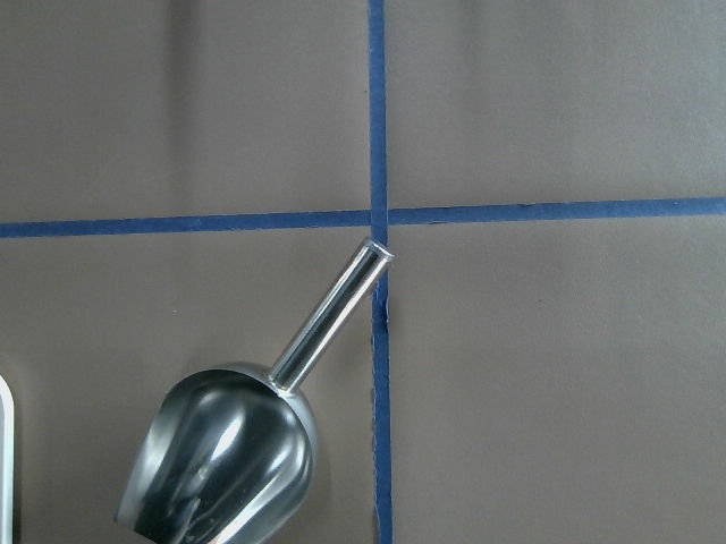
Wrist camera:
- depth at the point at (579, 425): 12.2 inches
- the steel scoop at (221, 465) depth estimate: 11.9 inches
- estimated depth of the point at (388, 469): 12.7 inches
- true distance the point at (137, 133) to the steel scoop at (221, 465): 8.6 inches
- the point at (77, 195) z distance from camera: 13.8 inches
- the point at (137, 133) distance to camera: 13.7 inches
